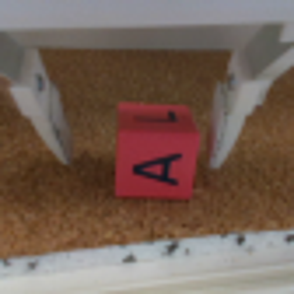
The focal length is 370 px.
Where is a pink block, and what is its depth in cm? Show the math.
Position in the image: (159, 148)
Edges: (117, 148), (194, 153)
Span in pixels = √((194 - 117)² + (153 - 148)²) = 77 px
Actual span ≈ 3.3 cm
Distance = focal length · actual span / span in pixels = 370 · 3.3 / 77 = 15.9 cm
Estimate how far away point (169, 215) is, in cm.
16.4
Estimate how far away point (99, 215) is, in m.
0.160
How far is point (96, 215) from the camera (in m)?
0.160
